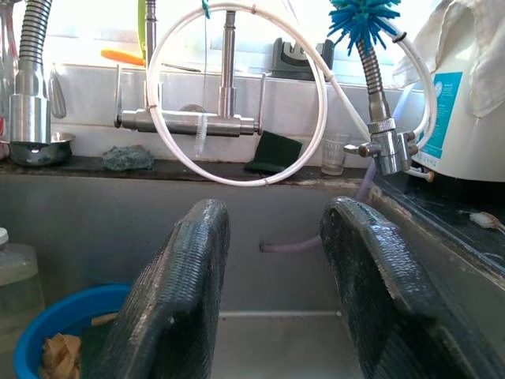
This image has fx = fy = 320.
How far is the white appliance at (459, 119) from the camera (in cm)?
35.9
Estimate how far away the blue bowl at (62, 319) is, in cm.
41.0
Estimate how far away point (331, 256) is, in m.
0.097
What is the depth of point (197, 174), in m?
0.421
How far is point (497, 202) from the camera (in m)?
0.366
